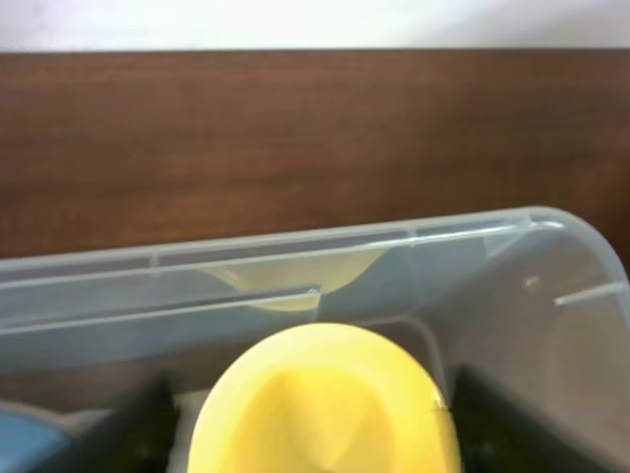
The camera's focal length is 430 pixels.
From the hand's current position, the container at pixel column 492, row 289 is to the right.
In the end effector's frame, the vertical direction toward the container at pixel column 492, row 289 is down.
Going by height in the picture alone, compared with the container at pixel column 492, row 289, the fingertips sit lower.
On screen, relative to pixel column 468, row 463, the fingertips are higher.
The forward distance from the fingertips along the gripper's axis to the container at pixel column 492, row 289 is 0.091 metres.
